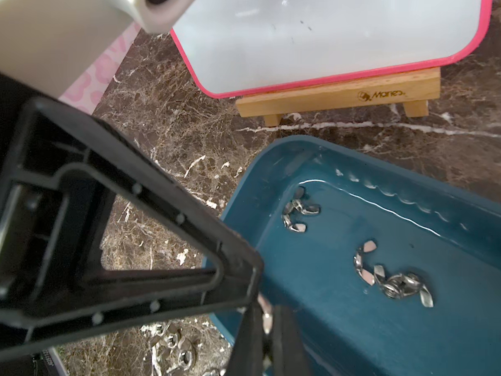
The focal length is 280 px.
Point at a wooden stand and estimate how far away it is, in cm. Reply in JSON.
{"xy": [410, 88], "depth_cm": 22.3}
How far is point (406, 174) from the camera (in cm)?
19.1
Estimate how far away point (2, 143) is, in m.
0.067
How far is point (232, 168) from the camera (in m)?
0.358
